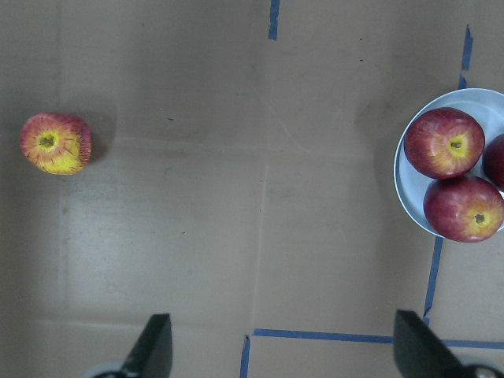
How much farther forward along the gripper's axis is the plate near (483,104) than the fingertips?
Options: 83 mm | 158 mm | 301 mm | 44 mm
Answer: 301 mm
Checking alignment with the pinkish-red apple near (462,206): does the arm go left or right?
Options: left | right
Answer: right
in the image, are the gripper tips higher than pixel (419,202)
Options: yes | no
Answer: no
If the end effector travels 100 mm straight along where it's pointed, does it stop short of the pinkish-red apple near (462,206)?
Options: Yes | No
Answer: Yes
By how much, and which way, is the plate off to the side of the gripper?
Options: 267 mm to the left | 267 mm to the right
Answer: 267 mm to the right
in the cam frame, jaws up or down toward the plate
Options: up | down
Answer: up
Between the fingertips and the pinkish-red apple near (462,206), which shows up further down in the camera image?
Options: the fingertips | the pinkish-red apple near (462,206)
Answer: the fingertips
